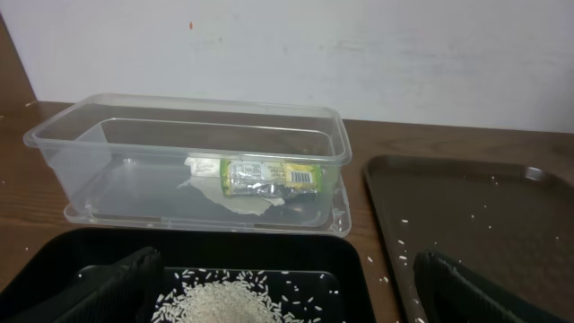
1. If you want to line up with the black tray at column 311, row 256, is it a left or a right move?
right
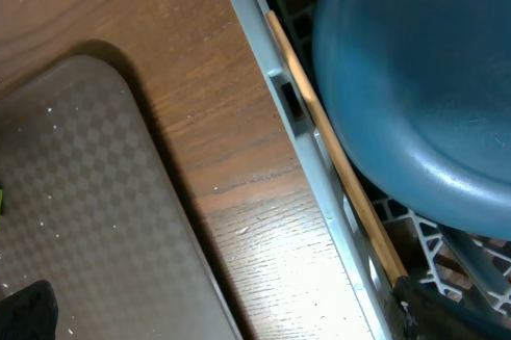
2. If you want to line up with the thin wooden stick at column 380, row 239, is it a left or a right move?
right
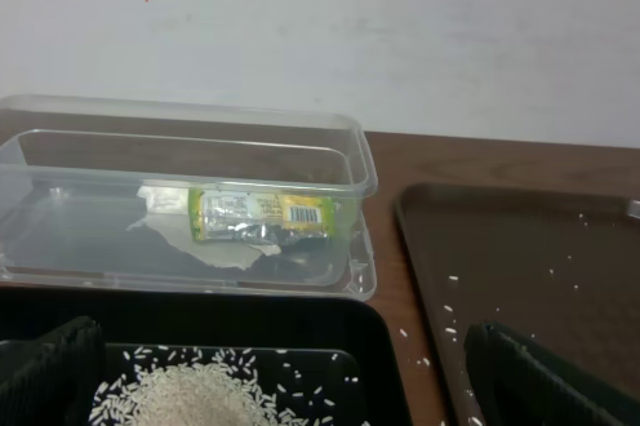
3. If you want to line up with the black tray at column 0, row 316, is it a left or a right move?
left
